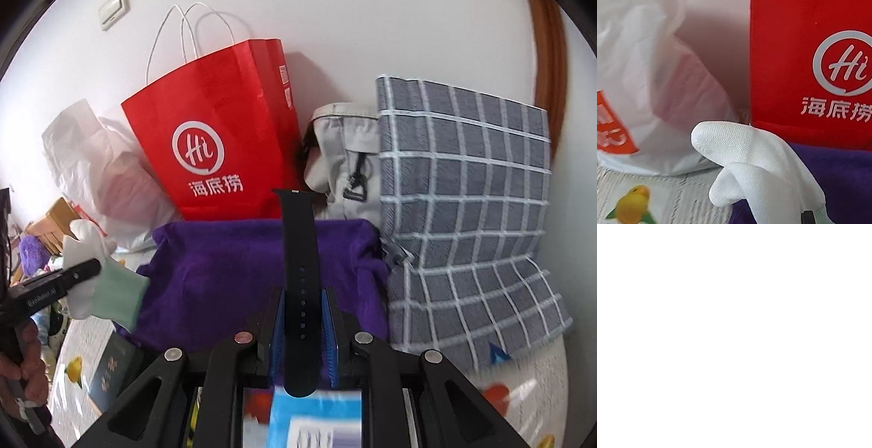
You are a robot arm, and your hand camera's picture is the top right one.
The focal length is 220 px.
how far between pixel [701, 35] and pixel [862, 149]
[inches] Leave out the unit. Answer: 12.3
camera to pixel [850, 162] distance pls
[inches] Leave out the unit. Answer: 10.7
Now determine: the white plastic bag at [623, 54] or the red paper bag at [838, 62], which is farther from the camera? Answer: red paper bag
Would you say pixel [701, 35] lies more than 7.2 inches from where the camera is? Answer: yes
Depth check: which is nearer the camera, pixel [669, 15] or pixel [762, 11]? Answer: pixel [669, 15]
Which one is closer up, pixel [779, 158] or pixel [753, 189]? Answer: pixel [753, 189]
